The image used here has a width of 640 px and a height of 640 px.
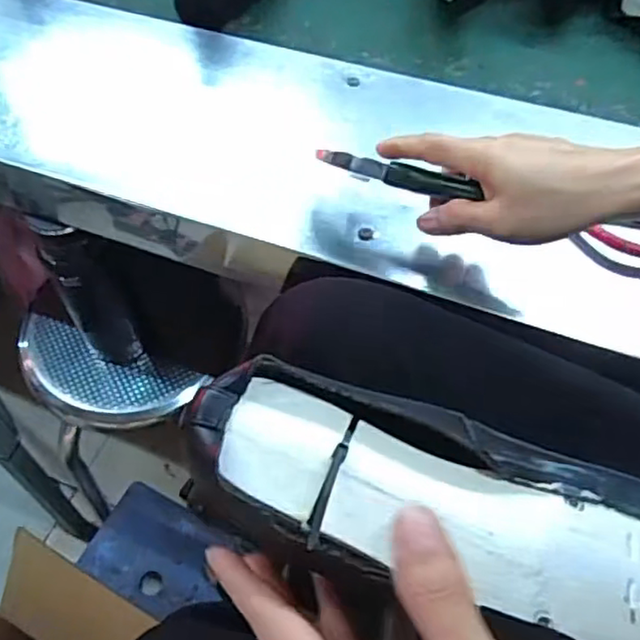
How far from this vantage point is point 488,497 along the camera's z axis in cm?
24.8

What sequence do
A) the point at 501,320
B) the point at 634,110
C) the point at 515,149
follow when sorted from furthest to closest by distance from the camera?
the point at 634,110, the point at 501,320, the point at 515,149

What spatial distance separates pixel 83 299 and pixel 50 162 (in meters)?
0.140

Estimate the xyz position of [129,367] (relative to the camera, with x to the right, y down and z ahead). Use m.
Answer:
(-0.225, 0.056, 0.725)

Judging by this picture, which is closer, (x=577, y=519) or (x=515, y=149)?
(x=577, y=519)

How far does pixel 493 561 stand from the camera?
23.2 cm

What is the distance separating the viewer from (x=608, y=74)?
638 mm

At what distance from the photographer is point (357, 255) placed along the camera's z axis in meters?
0.472

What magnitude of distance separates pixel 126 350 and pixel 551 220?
499 mm

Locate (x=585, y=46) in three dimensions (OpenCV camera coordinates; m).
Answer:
(0.262, -0.272, 0.665)

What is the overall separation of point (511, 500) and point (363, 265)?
0.814 feet

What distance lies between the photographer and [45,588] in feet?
2.381

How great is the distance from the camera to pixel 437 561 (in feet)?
0.663

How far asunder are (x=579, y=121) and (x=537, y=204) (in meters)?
0.250

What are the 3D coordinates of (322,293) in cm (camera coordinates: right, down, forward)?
(0.1, -1.9, 46.1)

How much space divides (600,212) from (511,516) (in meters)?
0.185

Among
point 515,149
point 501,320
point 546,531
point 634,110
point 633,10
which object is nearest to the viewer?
point 546,531

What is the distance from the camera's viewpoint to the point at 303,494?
0.246m

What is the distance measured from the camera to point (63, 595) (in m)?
0.718

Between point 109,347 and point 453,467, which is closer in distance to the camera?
point 453,467

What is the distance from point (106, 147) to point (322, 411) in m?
0.437

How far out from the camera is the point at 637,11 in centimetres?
67.7

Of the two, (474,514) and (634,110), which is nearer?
(474,514)
